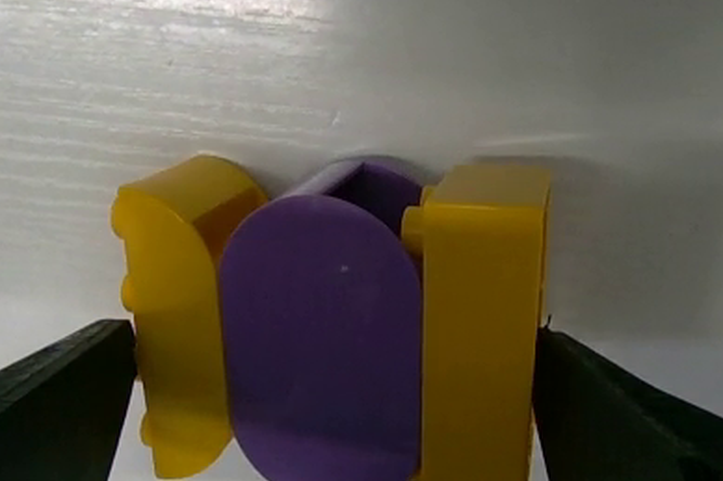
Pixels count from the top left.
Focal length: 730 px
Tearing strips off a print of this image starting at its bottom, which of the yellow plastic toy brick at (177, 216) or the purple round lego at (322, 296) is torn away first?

the purple round lego

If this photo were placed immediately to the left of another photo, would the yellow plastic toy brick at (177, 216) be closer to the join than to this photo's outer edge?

no

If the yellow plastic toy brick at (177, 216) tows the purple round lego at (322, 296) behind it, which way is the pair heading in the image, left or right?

left

